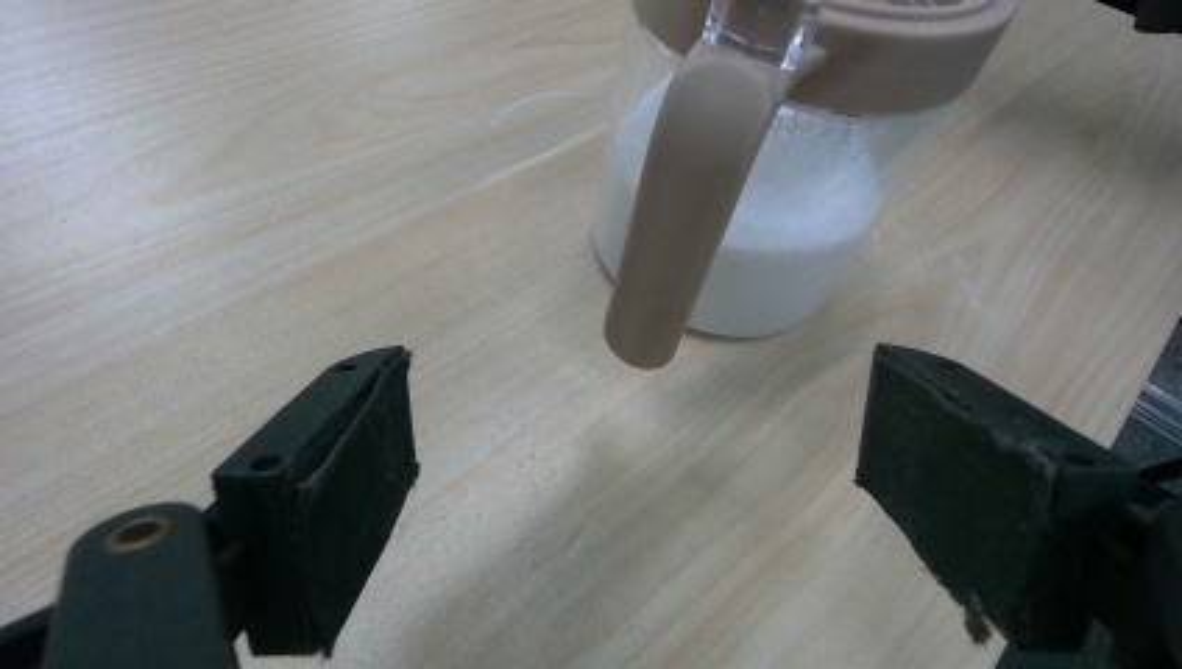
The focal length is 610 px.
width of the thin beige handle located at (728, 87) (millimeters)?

17 millimeters

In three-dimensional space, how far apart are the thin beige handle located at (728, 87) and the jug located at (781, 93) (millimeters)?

9 millimeters

